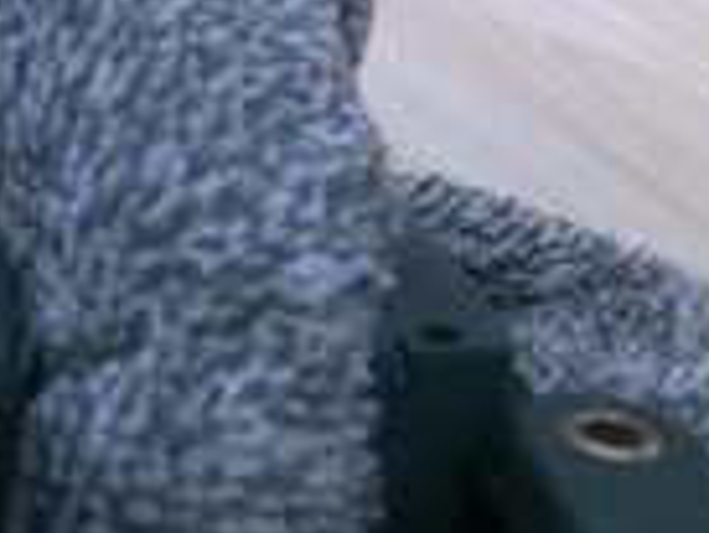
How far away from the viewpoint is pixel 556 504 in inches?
2.78

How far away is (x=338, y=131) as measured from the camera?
0.080m

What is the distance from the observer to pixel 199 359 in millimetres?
74

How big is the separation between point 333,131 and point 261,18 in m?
0.010

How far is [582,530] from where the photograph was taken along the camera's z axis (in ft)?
0.223

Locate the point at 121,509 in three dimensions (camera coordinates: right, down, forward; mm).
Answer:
(-15, 16, 72)

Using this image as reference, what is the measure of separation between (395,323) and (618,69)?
0.210 m

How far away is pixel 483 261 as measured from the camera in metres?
0.125

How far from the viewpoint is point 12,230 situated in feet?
0.261

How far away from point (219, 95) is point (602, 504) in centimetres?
3.5

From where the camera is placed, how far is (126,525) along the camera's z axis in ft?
0.236

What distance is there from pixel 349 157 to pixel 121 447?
25 mm

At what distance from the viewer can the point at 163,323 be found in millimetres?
74

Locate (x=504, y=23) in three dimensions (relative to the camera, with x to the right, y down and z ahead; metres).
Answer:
(0.034, -0.058, 0.280)

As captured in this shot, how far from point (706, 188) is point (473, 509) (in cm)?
19.8

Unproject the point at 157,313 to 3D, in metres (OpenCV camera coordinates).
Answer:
(-0.013, 0.003, 0.074)

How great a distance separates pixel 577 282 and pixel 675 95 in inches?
6.39

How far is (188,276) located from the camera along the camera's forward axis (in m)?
0.075
